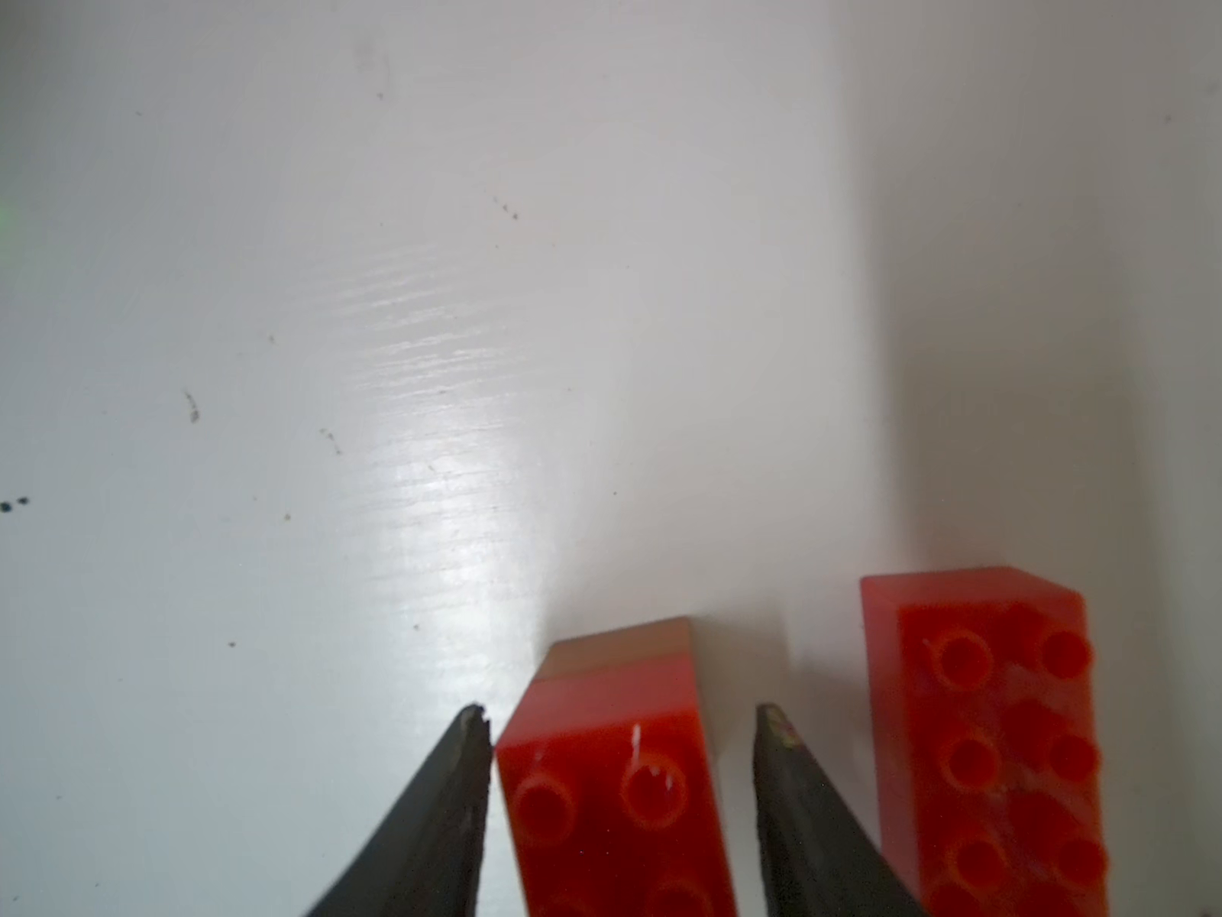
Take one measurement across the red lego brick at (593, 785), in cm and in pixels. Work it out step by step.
Physical span ≈ 2.9 cm
Opposite edges: (507, 799), (708, 767)
Span in the image = √((708 − 507)² + (799 − 767)²) = 204 px
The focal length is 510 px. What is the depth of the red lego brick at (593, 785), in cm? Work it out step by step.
Depth = focal length × physical span / span in the image = 510 × 2.9 / 204 = 7.2 cm
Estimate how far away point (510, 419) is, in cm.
11.1
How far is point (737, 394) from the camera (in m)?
0.108
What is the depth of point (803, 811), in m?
0.073
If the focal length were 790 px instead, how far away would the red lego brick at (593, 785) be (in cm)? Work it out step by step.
Depth = focal length × physical span / span in the image = 790 × 2.9 / 204 = 11.2 cm
